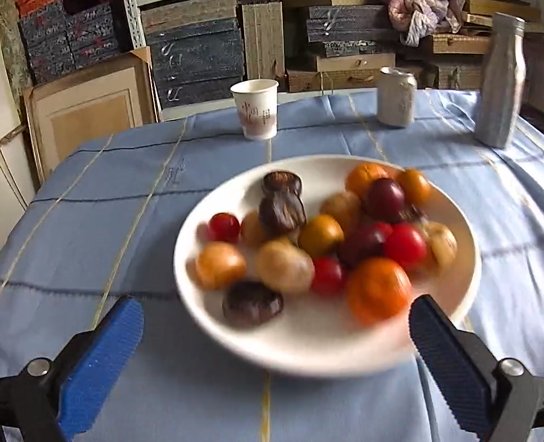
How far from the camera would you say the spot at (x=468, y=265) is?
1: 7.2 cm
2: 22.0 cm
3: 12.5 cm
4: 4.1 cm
2
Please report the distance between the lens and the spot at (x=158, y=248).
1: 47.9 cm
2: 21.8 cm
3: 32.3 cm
3
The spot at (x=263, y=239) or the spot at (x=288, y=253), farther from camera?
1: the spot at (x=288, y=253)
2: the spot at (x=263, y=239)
2
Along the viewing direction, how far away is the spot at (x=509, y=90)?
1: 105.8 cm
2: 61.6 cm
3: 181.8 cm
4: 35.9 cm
4
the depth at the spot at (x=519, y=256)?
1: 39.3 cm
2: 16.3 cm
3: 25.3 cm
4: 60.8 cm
3
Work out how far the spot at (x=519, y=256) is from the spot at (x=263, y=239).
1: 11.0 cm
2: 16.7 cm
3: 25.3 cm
3
